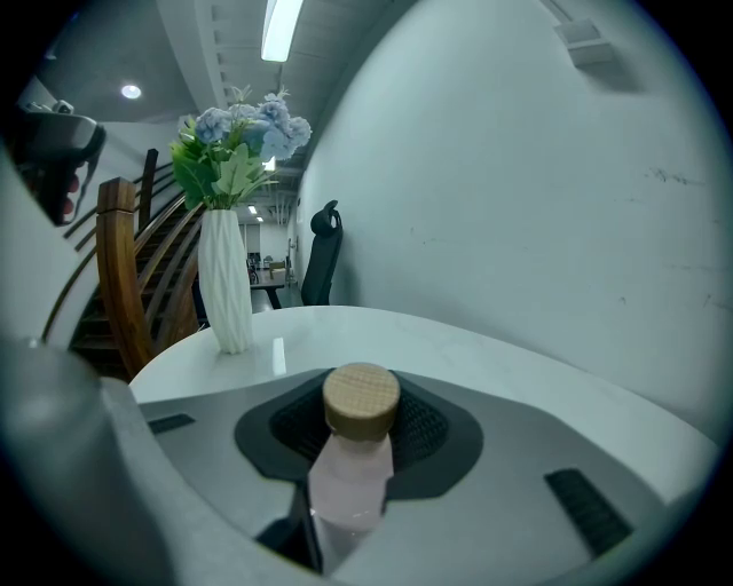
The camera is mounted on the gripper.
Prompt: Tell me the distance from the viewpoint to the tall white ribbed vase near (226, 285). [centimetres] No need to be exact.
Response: 20 centimetres, roughly.

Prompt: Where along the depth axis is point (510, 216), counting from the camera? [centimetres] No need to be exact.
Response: Close to 26 centimetres.

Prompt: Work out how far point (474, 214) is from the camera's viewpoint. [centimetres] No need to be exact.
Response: Around 33 centimetres.

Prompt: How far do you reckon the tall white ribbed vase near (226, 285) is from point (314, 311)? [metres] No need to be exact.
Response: The distance is about 0.25 metres.

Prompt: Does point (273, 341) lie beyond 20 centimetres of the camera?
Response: Yes

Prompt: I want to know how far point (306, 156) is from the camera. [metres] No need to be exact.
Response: It's about 2.51 metres away.

